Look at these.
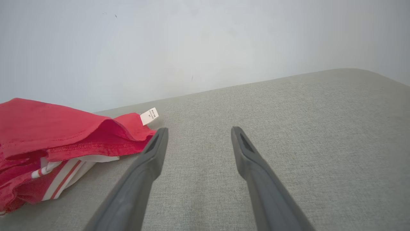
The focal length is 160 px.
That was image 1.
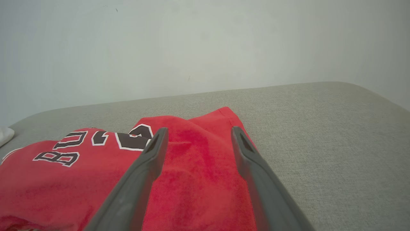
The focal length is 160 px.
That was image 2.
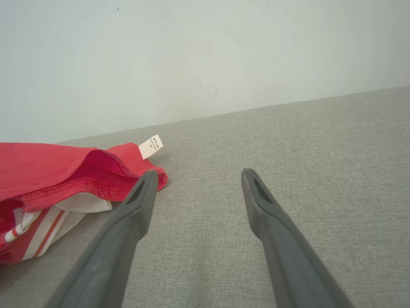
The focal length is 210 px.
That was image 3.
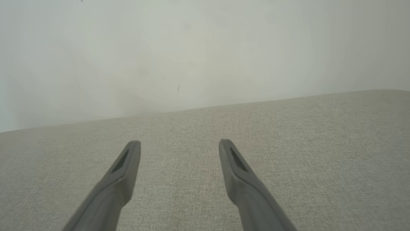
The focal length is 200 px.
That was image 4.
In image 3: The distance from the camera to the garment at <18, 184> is 203 mm.
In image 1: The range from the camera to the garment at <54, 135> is 203 mm.
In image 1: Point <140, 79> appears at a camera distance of 590 mm.
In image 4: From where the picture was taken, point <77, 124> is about 384 mm away.
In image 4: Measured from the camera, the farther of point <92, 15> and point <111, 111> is point <111, 111>.
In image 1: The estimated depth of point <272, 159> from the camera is 189 mm.
